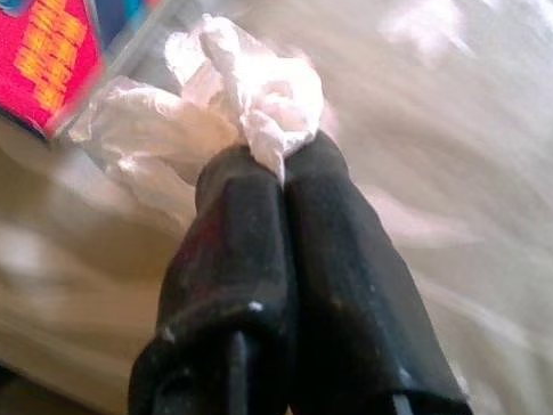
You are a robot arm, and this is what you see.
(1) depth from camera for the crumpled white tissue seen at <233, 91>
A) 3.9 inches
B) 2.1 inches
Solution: A)
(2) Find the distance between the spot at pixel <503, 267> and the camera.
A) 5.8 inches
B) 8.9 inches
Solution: A)
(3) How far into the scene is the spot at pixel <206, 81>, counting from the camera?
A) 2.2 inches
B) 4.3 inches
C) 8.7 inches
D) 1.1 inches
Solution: B)
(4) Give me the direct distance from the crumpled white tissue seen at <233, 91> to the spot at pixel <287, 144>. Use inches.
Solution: 1.0 inches.
